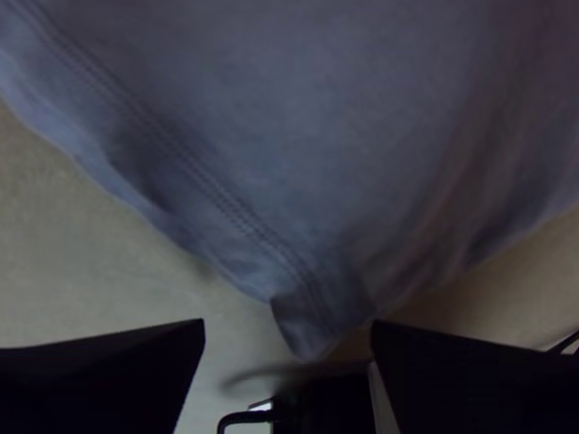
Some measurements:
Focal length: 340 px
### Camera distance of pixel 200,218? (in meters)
Roughly 0.098 meters.

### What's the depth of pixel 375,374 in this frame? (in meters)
Pixel 375,374 sits about 0.150 meters away.

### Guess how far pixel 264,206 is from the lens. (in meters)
0.096 meters.

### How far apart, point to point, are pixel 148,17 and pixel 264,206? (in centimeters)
Looks like 6.0 centimeters.

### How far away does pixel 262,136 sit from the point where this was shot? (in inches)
Estimated at 3.3 inches.

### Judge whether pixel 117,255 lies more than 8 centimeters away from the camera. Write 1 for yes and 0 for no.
1

